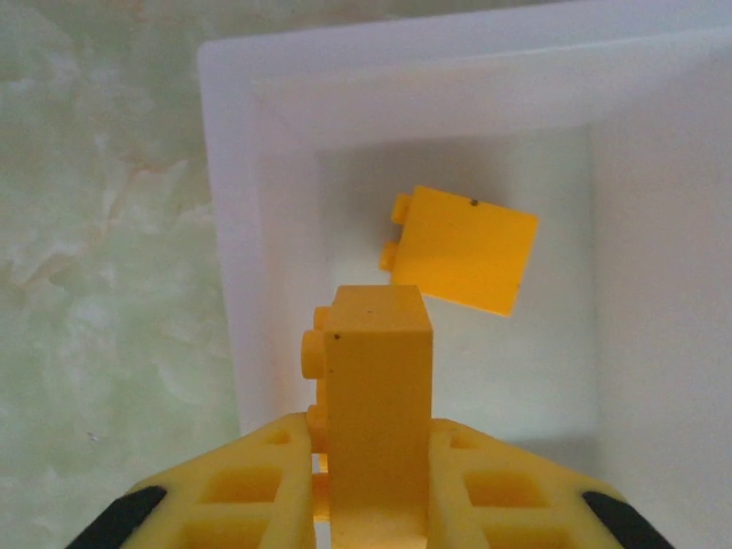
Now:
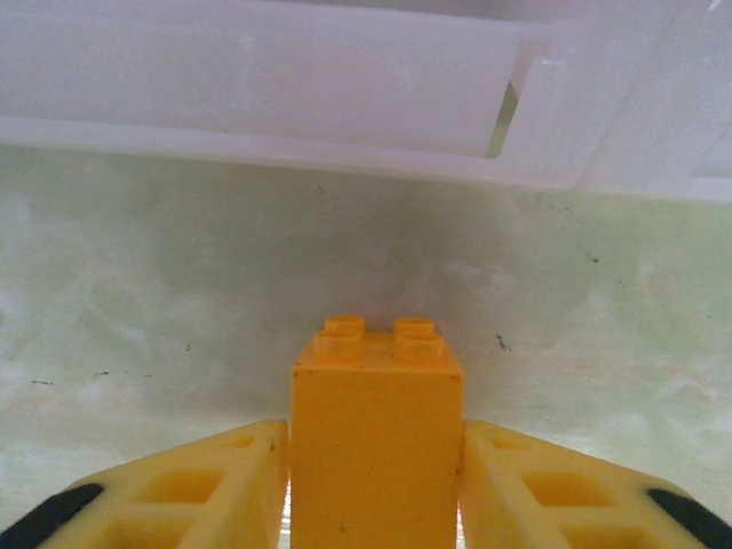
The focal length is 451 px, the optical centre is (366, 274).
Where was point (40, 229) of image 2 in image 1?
out of view
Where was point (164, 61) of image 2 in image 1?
out of view
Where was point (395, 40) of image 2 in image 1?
out of view
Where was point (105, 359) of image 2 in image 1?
out of view
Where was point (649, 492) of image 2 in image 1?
on the gripper
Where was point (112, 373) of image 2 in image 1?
out of view
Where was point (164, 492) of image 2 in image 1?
on the gripper
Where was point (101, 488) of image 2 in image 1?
on the gripper
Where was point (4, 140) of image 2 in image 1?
out of view
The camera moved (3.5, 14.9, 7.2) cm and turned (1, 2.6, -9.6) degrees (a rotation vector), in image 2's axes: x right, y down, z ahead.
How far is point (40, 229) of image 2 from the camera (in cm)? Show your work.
Match in image 1: out of view, so can't triangulate
Depth ≈ 11.4 cm
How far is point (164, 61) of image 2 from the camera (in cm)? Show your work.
Match in image 1: out of view, so can't triangulate
Depth ≈ 6.9 cm
